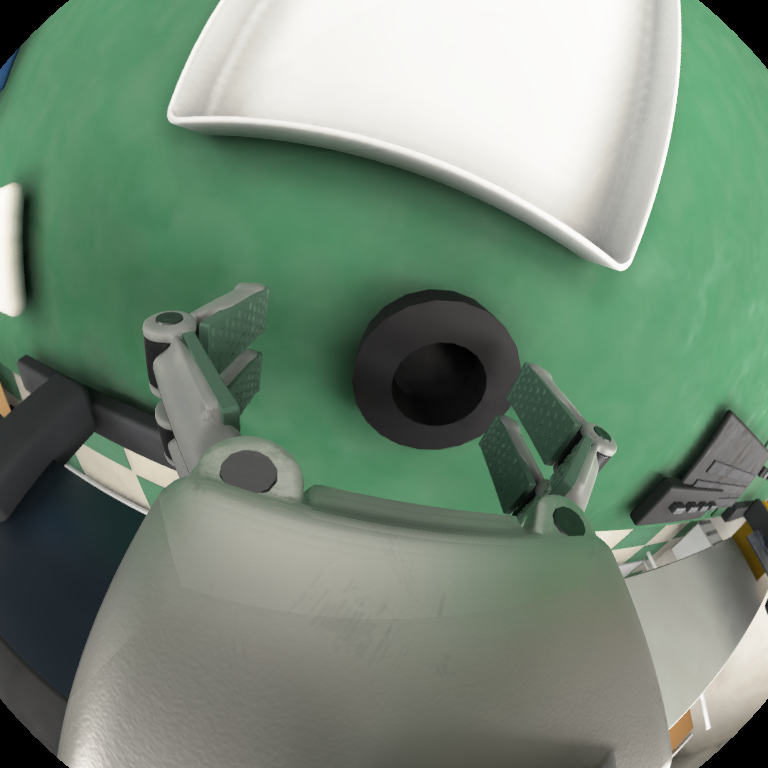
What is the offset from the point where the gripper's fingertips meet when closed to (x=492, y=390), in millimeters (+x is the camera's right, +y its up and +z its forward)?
(55, -7, 23)

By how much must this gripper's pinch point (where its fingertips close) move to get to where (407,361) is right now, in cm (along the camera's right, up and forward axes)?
(1.2, 0.9, 4.3)

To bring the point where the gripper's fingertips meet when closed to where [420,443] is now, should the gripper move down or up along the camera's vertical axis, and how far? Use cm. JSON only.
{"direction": "down", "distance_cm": 3.9}

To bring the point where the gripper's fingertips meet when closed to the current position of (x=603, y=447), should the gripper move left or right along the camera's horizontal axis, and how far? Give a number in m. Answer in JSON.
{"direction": "right", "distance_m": 0.069}

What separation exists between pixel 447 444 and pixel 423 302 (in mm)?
86

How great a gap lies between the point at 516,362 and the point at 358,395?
0.085 meters

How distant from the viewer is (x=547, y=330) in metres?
0.162

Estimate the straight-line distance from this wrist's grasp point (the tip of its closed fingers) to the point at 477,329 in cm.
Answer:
4.8

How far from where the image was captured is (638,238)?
0.098 m

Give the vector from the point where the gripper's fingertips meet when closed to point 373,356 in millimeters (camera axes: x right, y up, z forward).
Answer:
(-7, 9, 15)

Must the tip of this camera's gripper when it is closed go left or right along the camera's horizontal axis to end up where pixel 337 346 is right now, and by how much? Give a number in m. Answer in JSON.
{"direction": "left", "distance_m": 0.029}

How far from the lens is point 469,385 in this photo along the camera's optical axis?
174 millimetres

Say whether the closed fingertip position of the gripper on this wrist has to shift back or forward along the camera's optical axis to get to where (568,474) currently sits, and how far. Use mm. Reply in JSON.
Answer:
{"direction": "back", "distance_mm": 69}

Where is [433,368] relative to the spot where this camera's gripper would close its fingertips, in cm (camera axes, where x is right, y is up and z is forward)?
(2.7, 0.5, 4.5)

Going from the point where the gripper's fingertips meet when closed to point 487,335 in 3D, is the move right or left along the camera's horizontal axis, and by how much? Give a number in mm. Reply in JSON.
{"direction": "right", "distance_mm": 48}

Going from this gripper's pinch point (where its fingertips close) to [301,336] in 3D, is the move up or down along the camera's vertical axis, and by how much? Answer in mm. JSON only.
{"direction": "up", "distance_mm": 24}

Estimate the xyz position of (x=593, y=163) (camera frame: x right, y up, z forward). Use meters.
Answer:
(0.117, 0.123, 0.105)

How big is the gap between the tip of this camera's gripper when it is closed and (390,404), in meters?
0.031

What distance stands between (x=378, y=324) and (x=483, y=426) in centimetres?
8.4

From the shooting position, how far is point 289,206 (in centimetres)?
13.1
